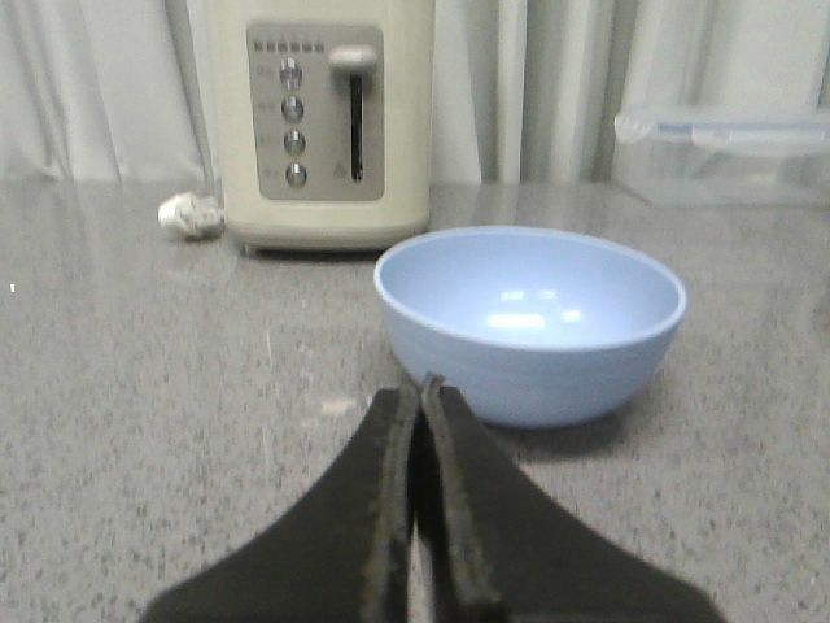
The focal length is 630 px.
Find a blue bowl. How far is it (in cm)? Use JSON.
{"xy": [549, 325], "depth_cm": 33.3}
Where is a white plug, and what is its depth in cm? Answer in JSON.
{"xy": [188, 214], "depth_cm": 47.9}
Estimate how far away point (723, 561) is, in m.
0.206
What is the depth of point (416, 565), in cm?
20.2
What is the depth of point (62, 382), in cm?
30.1
